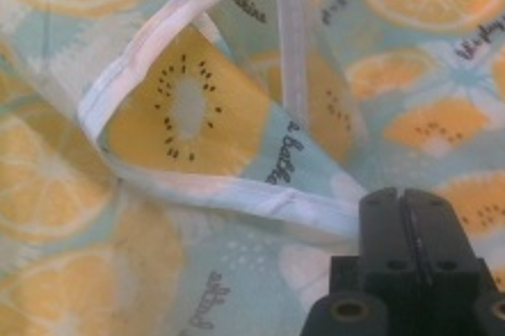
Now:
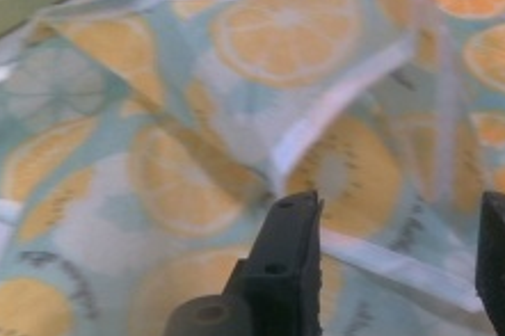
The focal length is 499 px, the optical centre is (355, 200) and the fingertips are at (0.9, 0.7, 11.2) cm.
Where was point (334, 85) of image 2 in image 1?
[160, 10]
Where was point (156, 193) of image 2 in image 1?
out of view
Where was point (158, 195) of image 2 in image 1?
[2, 197]
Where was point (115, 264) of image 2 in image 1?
out of view
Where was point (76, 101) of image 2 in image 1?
out of view
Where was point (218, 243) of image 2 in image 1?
[77, 243]
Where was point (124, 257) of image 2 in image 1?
out of view
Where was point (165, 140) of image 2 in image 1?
[18, 131]
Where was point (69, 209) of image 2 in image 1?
out of view
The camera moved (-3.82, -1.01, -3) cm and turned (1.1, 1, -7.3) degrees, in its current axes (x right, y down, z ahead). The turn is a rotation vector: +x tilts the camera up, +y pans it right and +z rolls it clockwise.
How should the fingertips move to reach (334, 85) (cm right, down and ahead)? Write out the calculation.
In image 1: (160, 10)
Lens distortion: small
With the camera's turn undone = (160, 10) rotated by (-1.1, -1, 7.3) degrees = (177, -4)
Parallax in x = 177 - 334 = -157 px
Pixels from centre = 177 - 355 = -178 px
Depth = (focal length × move right - pixels from centre × move ahead) / parallax = (499 × (-3.82) - (-178) × (-3)) / (-157) = (-1906.18 - 534) / (-157) = -2440.18 / (-157) = 15.5 cm
Right of the camera = (x - centre x) × depth / focal length = (334 - 355) × 15.5 / 499 = -0.7 cm
Down from the camera = (y - centre y) × depth / focal length = (85 - 200) × 15.5 / 499 = -3.6 cm
From the fingertips = (right, down, depth) - fingertips = (-0.7, -3.6, 15.5) - (0.9, 0.7, 11.2) = (-1.6, -4.3, 4.3) cm
Between the fingers? no
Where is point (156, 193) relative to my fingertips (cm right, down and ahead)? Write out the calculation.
In image 1: out of view, so can't triangulate
Depth ≈ 18.0 cm
Right of the camera = (x - centre x) × depth / focal length = (156 - 355) × 18.0 / 499 = -7.2 cm
Down from the camera = (y - centre y) × depth / focal length = (193 - 200) × 18.0 / 499 = -0.3 cm
From the fingertips = (right, down, depth) - fingertips = (-7.2, -0.3, 18.0) - (0.9, 0.7, 11.2) = (-8.1, -1.0, 6.8) cm
Between the fingers? no
